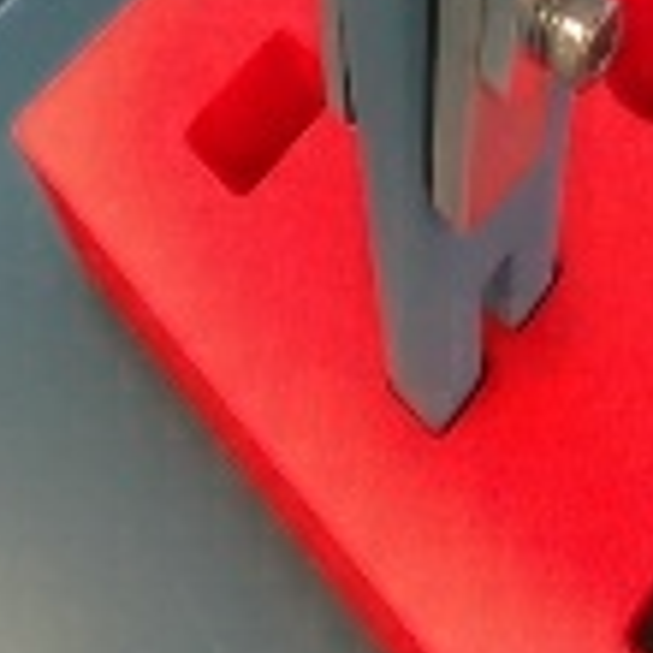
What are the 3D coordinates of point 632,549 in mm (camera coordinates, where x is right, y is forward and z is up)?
(60, 180, -33)

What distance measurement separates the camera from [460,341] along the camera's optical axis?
0.176m

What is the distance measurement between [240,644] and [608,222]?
0.390 ft

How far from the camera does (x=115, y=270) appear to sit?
231 mm

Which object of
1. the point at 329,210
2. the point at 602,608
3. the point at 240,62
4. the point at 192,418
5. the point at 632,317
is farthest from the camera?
the point at 192,418

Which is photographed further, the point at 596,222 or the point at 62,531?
the point at 62,531

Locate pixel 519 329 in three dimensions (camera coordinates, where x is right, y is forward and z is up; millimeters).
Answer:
(42, 199, 0)

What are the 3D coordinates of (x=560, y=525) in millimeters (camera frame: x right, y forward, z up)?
(47, 184, -30)

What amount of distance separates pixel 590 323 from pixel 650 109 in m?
0.079

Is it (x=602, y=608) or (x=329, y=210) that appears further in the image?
(x=329, y=210)

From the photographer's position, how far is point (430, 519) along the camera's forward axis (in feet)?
0.618

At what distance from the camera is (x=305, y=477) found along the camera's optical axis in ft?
0.642

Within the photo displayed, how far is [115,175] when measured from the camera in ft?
0.759

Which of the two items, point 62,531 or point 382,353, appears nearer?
point 382,353

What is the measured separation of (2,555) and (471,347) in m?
0.142

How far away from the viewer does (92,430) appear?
262 mm

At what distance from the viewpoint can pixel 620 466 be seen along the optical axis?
186 mm

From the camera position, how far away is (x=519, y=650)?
0.176 meters

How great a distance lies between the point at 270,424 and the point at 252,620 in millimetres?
54

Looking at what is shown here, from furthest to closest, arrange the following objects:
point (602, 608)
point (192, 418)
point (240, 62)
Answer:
point (192, 418) > point (240, 62) > point (602, 608)

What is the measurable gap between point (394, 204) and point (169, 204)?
3.52 inches

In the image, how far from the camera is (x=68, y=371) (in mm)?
270

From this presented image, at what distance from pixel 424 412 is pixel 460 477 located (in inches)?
0.50
